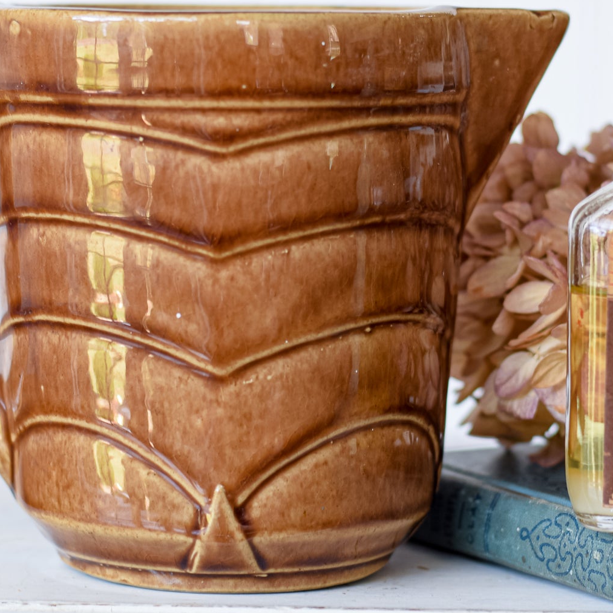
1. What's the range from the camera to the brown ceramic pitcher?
42.9 cm
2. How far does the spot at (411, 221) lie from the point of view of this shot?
44.9 cm
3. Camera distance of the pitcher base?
45.4 cm
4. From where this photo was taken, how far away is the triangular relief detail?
44.2 cm
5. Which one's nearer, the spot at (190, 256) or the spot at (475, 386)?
the spot at (190, 256)
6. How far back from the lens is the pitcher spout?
47.0 cm
